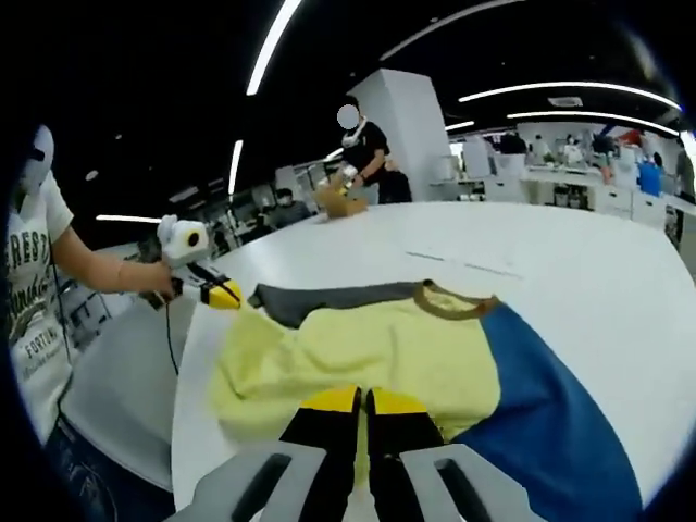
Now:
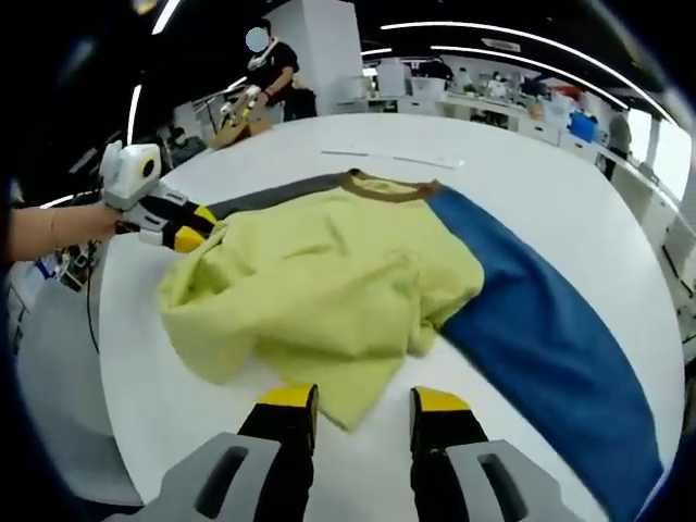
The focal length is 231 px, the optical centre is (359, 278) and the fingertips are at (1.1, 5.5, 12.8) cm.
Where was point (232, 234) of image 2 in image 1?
[308, 330]
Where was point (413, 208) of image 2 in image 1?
[467, 327]
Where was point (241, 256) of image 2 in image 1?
[310, 355]
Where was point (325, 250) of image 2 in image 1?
[379, 361]
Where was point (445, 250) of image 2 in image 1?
[479, 373]
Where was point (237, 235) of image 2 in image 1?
[313, 332]
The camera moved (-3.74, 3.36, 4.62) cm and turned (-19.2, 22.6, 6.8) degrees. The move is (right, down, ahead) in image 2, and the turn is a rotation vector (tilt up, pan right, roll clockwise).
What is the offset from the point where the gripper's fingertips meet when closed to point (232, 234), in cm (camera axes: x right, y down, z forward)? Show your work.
In image 1: (308, 330)
Lens distortion: too large to triangulate
Depth ≈ 22.3 cm
Right of the camera ≈ -14.0 cm
Down from the camera ≈ -4.8 cm
From the fingertips = (right, down, depth) - fingertips = (-14.0, -4.8, 22.3) - (1.1, 5.5, 12.8) = (-15.1, -10.3, 9.5) cm
If I closed now, would that point be between the fingertips? no
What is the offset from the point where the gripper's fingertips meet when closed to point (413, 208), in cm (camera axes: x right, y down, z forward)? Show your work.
In image 1: (467, 327)
Lens distortion: too large to triangulate
Depth ≈ 23.7 cm
Right of the camera ≈ 5.9 cm
Down from the camera ≈ -7.6 cm
From the fingertips = (right, down, depth) - fingertips = (5.9, -7.6, 23.7) - (1.1, 5.5, 12.8) = (4.8, -13.1, 10.9) cm
If I closed now, would that point be between the fingertips? no
